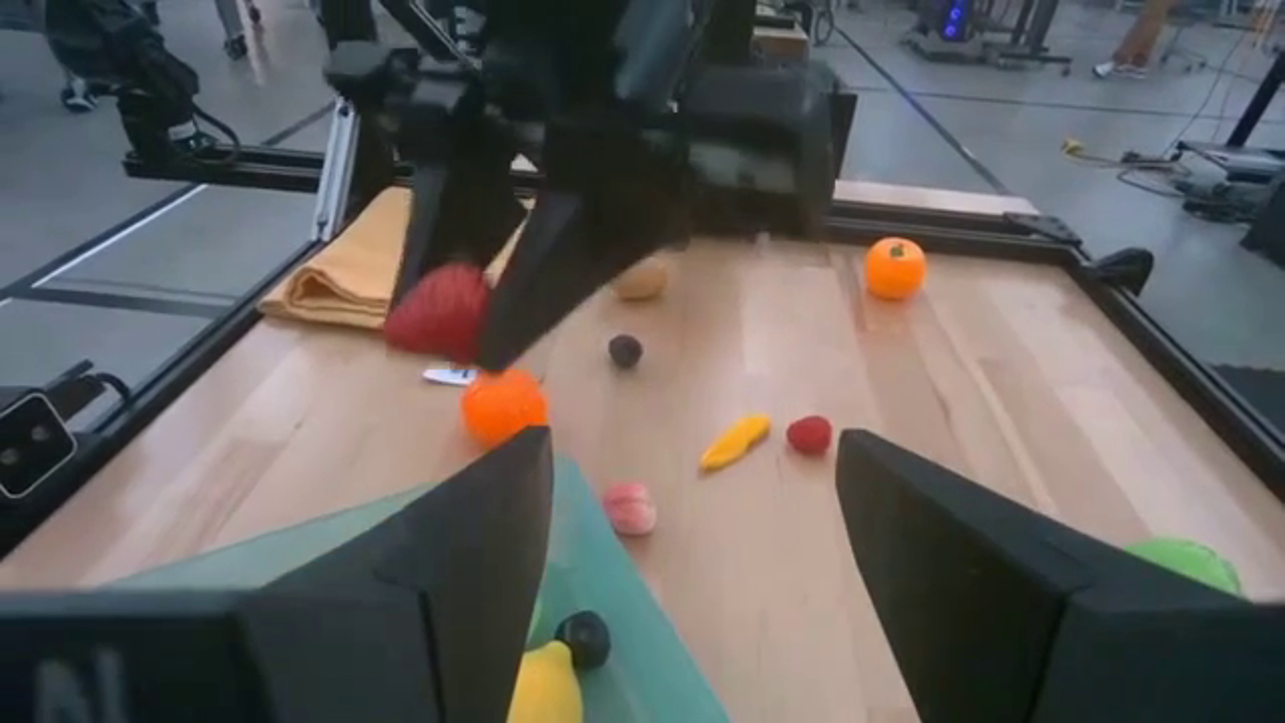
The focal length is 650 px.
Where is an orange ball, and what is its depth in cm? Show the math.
Position in the image: (502, 402)
Opposite edges: (465, 420), (538, 388)
Apparent span = √((538 − 465)² + (420 − 388)²) = 80 px
True span ≈ 4.8 cm
Depth = focal length × true span / apparent span = 650 × 4.8 / 80 = 39.0 cm
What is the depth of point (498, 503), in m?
0.08
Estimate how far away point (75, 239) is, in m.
2.22
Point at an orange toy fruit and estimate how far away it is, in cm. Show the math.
Position in the image: (894, 258)
Opposite edges: (895, 237), (895, 300)
Apparent span = 300 − 237 = 63 px
True span ≈ 5.4 cm
Depth = focal length × true span / apparent span = 650 × 5.4 / 63 = 55.7 cm
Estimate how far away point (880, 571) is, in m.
0.09
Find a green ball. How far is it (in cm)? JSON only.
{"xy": [1211, 563], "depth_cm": 30.7}
